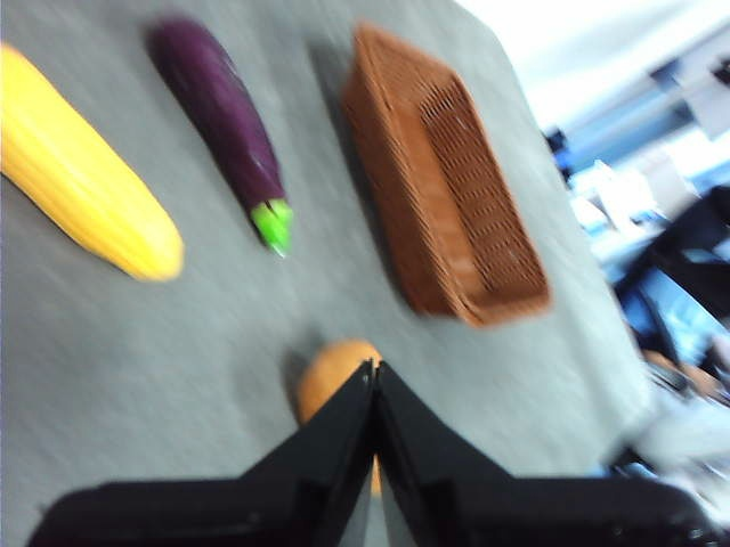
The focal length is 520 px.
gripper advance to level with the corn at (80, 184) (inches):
4.8
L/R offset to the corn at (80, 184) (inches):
left: 5.3
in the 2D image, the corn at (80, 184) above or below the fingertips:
above
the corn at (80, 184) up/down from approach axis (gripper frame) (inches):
up: 1.1
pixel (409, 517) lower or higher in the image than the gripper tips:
lower
